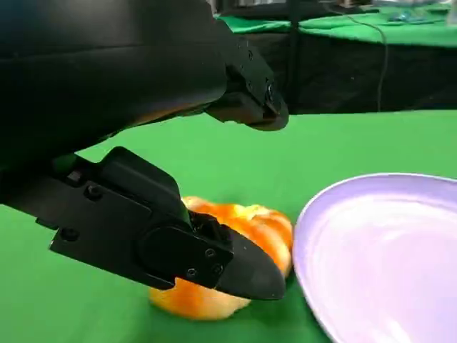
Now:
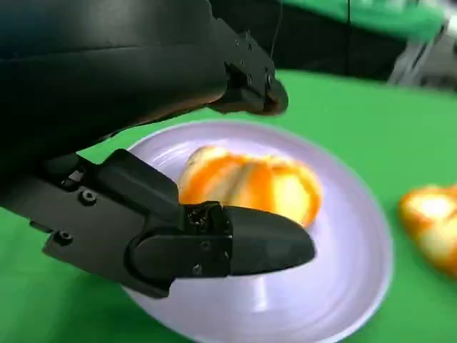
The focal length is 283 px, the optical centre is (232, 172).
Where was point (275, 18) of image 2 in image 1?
[382, 60]
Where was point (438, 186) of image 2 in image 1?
out of view
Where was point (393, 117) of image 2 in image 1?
out of view
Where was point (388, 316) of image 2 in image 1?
out of view
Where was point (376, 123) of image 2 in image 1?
out of view
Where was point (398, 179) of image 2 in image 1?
out of view
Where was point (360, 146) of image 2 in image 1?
out of view
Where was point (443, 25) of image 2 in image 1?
out of view
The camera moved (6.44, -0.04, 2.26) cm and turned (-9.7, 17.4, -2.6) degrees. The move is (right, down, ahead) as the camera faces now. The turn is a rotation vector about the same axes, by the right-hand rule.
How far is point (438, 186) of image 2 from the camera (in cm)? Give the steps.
Match in image 1: out of view, so can't triangulate
Estimated depth ≈ 28.2 cm
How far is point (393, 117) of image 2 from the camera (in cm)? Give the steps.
Match in image 1: out of view, so can't triangulate
Estimated depth ≈ 40.1 cm
